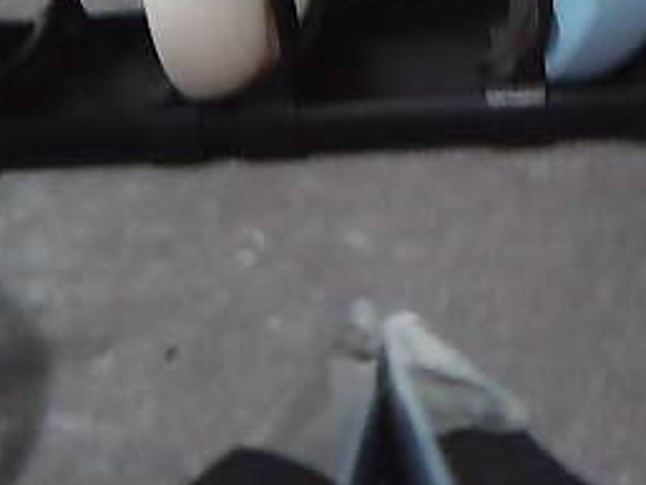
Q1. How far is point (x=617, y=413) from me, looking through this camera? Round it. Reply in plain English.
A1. Relative to the camera, point (x=617, y=413) sits at a depth of 30 centimetres.

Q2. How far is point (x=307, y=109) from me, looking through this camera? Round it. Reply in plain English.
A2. Relative to the camera, point (x=307, y=109) sits at a depth of 43 centimetres.

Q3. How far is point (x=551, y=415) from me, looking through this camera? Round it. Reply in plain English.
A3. Relative to the camera, point (x=551, y=415) sits at a depth of 31 centimetres.

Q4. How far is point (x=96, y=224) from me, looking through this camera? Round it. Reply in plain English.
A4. Relative to the camera, point (x=96, y=224) sits at a depth of 43 centimetres.

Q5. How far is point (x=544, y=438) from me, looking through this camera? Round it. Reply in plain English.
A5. Relative to the camera, point (x=544, y=438) sits at a depth of 30 centimetres.

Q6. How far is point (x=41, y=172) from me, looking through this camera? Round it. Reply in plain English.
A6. Relative to the camera, point (x=41, y=172) sits at a depth of 47 centimetres.

